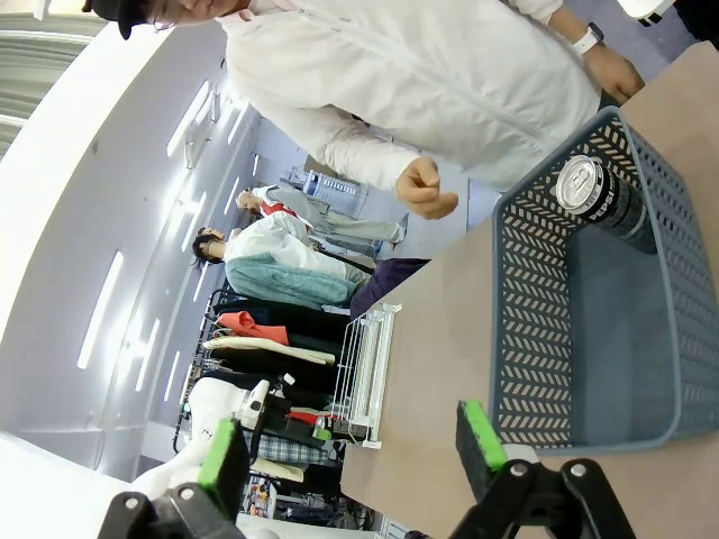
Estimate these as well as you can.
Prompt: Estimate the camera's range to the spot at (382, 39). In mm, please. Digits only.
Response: 539

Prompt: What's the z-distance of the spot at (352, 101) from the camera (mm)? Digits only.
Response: 630

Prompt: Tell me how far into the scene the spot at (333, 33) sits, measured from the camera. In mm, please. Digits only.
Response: 544

